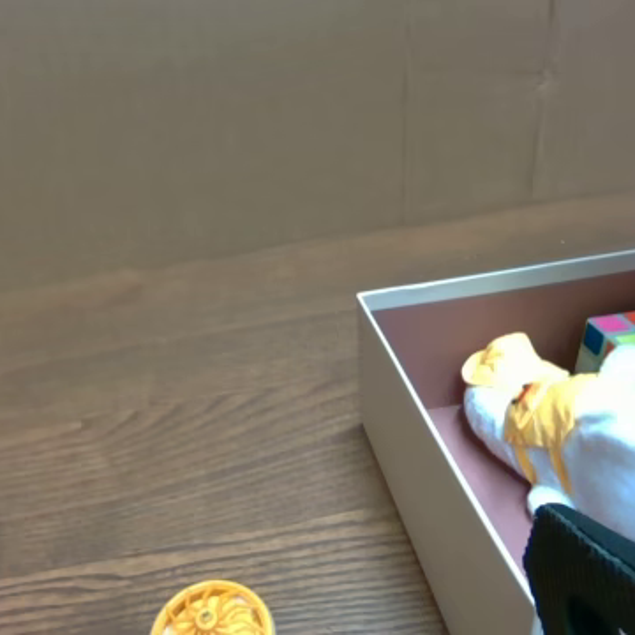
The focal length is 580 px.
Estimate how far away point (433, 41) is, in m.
0.534
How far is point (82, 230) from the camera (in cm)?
58.4
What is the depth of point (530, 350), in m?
0.317
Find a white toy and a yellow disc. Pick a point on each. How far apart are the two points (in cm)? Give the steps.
White toy: at (621, 438), depth ≈ 23.4 cm
Yellow disc: at (217, 607), depth ≈ 23.9 cm
Difference in the image plane ≈ 18.1 cm
Depth difference = 23.9 - 23.4 = 0.5 cm
Total distance = √(difference in the image plane² + depth difference²) = √(18.1² + 0.5²) = 18.1 cm
